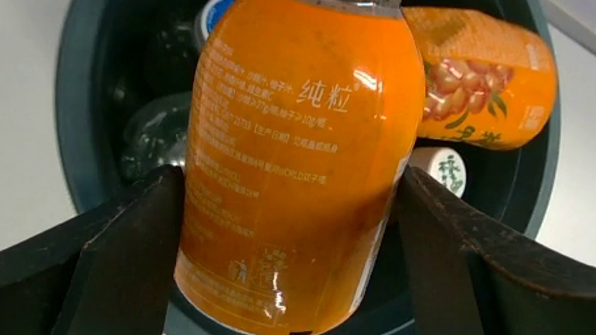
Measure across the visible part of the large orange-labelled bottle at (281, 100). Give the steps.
Actual size ~ 5.5 cm
Edge pixels: (196, 78), (415, 135)
Size in the image = sqrt((415 - 196)**2 + (135 - 78)**2) = 226 px
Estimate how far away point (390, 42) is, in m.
0.116
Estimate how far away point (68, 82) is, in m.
0.163
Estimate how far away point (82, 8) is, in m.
0.164
